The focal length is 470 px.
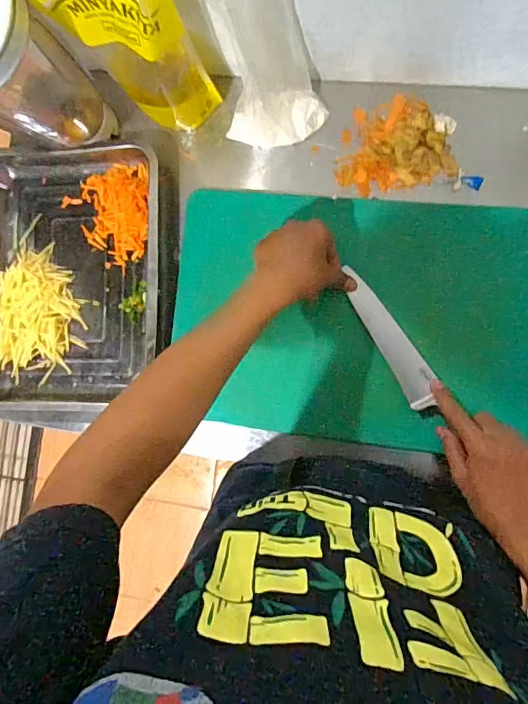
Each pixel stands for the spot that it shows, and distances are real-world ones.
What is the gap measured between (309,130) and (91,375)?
425 mm

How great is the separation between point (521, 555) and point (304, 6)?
1.852 ft

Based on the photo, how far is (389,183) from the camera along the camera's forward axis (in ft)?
1.842

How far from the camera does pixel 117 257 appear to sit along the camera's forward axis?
631mm

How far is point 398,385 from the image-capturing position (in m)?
0.561

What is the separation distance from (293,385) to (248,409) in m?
0.062

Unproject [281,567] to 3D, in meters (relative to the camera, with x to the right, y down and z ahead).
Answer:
(0.012, 0.141, 0.321)

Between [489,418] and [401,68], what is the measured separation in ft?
1.358

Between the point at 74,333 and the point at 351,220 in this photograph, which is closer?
the point at 351,220

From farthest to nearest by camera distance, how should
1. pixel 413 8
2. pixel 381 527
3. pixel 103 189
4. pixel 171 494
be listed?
pixel 171 494
pixel 103 189
pixel 413 8
pixel 381 527

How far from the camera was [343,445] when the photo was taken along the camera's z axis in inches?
22.43

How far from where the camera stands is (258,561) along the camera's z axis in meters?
0.325

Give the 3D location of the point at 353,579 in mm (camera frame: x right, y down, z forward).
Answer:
(56, 142, 307)

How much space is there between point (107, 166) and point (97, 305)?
190mm

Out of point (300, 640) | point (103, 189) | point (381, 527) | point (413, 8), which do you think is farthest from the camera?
point (103, 189)

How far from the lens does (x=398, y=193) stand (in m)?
0.575

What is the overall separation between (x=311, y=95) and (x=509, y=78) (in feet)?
0.750

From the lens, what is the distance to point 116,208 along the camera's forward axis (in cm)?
61.5

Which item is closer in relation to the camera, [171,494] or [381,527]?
[381,527]

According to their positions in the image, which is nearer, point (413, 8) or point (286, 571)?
point (286, 571)

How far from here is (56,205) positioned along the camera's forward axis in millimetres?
644

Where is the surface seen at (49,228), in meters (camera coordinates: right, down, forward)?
(-0.295, -0.171, 0.649)

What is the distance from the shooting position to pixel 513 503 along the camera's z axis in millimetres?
456
